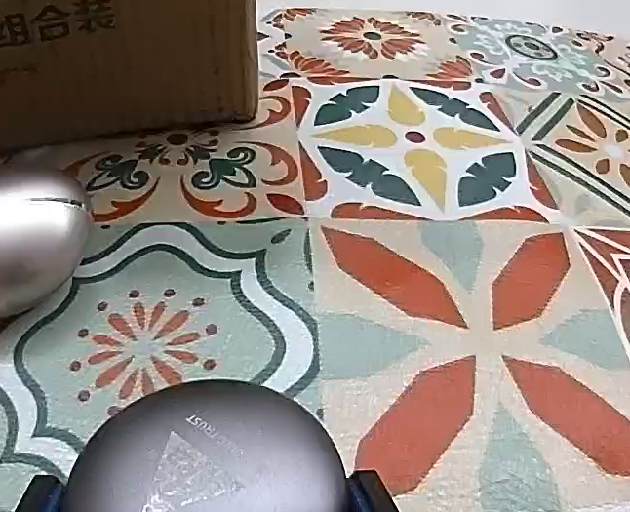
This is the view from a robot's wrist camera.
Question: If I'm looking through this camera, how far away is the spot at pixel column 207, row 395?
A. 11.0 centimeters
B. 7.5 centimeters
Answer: A

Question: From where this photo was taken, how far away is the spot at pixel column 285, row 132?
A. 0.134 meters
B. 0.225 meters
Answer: B

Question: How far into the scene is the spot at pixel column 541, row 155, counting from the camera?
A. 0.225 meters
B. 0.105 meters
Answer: A

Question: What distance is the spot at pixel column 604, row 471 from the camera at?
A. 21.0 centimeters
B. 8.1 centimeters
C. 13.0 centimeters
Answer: C

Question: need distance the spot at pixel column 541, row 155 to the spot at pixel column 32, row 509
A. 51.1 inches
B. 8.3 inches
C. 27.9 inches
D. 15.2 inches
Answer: B

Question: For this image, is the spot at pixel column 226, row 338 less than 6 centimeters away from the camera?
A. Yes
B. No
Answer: B

